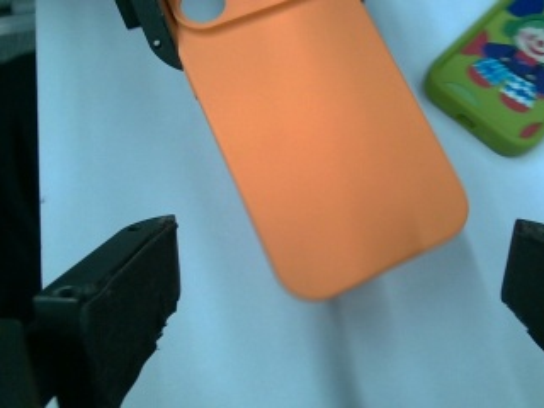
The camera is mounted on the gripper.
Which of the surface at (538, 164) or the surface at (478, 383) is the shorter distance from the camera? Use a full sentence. In this photo, of the surface at (538, 164) and the surface at (478, 383), the one closer to the camera is the surface at (478, 383).
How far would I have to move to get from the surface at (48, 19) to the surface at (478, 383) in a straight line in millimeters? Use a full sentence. The surface at (48, 19) and the surface at (478, 383) are 328 millimeters apart.
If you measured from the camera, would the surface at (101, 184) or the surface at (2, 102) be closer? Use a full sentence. Of the surface at (101, 184) and the surface at (2, 102), nearest the camera position is the surface at (101, 184).
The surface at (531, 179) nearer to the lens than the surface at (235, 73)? No
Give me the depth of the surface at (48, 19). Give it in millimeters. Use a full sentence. From where the picture was taken, the surface at (48, 19) is about 252 millimeters away.
